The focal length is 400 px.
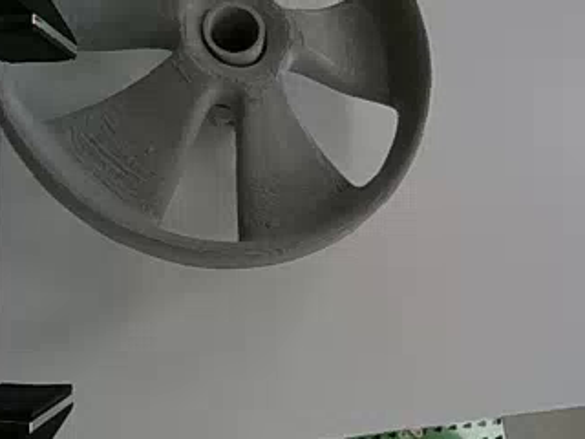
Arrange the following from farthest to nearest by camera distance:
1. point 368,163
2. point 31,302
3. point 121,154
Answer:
point 368,163 → point 31,302 → point 121,154

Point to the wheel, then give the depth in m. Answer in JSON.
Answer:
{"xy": [271, 247], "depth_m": 0.236}

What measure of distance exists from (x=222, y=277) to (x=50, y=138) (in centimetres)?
16.6

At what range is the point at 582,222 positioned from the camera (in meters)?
0.390

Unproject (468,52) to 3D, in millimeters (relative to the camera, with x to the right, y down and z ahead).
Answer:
(176, -168, 402)

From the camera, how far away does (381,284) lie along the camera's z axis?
0.350 metres

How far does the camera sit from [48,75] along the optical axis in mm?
334

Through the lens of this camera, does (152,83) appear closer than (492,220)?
Yes

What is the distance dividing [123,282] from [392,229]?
0.236m

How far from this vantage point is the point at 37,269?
30.9 cm

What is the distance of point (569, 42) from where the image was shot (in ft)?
1.385

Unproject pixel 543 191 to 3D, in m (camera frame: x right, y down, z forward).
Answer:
(0.242, -0.027, 0.389)

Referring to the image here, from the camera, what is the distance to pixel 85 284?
0.313 meters

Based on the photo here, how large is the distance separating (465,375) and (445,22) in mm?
340

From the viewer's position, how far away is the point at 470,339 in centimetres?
35.5

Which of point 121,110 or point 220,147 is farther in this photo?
point 220,147

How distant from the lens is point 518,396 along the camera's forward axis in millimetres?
353

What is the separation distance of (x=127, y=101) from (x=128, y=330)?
18.1 cm
